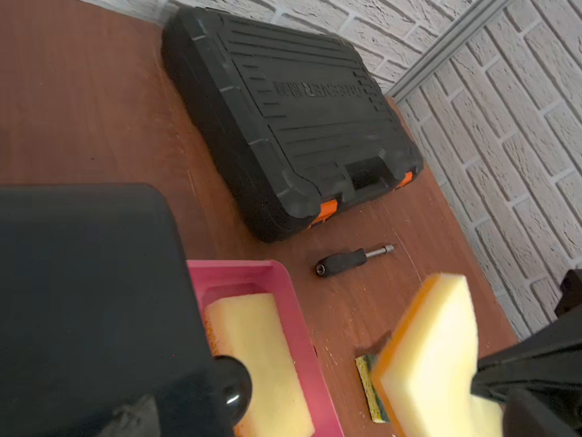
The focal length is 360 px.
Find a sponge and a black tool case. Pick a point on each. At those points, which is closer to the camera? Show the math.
Sponge: at (243, 322), depth ≈ 29.3 cm
Black tool case: at (307, 140), depth ≈ 43.5 cm
Depths: 29.3 < 43.5
Closer: sponge
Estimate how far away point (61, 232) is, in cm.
13.5
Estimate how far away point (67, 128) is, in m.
0.341
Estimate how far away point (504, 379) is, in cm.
20.0
